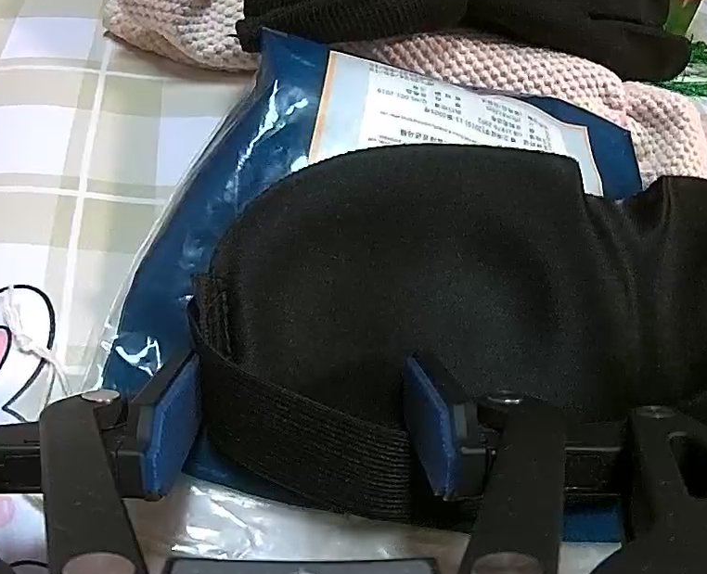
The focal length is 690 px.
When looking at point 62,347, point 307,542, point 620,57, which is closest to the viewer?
point 307,542

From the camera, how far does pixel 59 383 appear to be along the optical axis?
0.161 m

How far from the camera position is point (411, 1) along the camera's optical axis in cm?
21.8

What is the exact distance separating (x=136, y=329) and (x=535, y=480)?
0.111m

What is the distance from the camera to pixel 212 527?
0.146 metres

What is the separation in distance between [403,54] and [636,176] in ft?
0.306

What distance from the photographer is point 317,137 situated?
0.613ft

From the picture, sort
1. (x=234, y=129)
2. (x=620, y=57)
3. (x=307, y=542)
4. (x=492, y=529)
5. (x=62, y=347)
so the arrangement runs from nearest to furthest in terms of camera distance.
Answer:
(x=492, y=529)
(x=307, y=542)
(x=62, y=347)
(x=234, y=129)
(x=620, y=57)

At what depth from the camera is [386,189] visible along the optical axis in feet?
0.554

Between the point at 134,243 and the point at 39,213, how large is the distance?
0.105 feet

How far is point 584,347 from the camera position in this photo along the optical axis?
170 mm

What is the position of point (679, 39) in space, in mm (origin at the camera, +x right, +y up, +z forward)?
(144, 103, 263)

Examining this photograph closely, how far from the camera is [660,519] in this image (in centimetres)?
6.9

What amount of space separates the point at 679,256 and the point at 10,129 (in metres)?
0.220

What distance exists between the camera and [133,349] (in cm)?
16.0

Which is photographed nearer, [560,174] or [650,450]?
[650,450]

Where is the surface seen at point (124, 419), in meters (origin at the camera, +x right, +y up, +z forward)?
(-0.035, -0.021, 0.102)

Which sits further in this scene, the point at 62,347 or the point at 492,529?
the point at 62,347

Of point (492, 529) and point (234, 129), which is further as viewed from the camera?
point (234, 129)

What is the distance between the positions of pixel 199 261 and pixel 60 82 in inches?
4.44

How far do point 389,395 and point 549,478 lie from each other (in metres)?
0.076

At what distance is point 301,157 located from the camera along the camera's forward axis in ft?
0.605

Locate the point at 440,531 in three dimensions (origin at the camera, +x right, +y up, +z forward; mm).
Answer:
(20, -57, 152)
